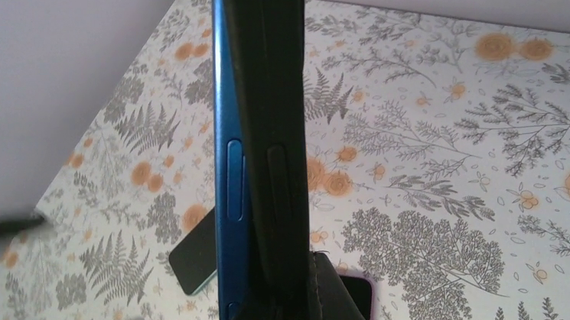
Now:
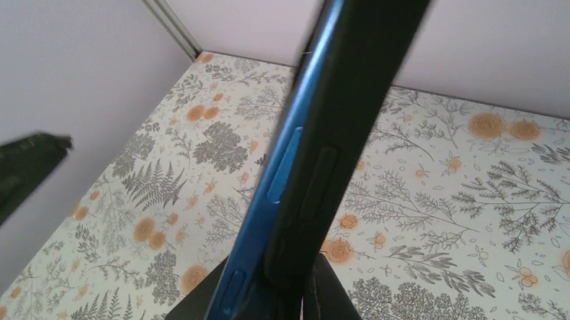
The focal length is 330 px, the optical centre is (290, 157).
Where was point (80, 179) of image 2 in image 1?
[72, 127]
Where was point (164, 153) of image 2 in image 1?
[155, 95]
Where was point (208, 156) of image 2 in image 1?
[200, 96]
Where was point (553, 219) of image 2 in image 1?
[559, 141]
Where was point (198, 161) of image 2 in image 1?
[190, 102]
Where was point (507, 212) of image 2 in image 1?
[512, 137]
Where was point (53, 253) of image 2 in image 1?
[54, 201]
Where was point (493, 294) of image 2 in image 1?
[492, 217]
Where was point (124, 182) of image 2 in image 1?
[116, 128]
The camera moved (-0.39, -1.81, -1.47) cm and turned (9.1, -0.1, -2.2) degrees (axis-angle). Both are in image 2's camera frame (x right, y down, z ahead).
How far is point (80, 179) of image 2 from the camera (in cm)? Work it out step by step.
Same point in image 1: (72, 127)
Lens distortion: small
Corrected for the turn = (72, 127) rotated by (-9.1, 0.1, 2.2) degrees = (74, 171)
Disparity in y = 171 - 179 = -8 px, too small to triangulate
Estimated depth ≈ 68.9 cm
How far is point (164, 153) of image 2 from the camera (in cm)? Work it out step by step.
Same point in image 1: (155, 95)
Lens distortion: small
Corrected for the turn = (155, 95) rotated by (-9.1, 0.1, 2.2) degrees = (160, 143)
Disparity in y = 143 - 153 = -10 px
Pixels from centre = 143 - 157 = -14 px
Depth = (focal length · move down - pixels from centre · move ahead) / disparity = (330 · (-1.81) - (-14) · (-1.47)) / (-10) = (-597.3 - 20.58) / (-10) = -617.88 / (-10) = 61.8 cm
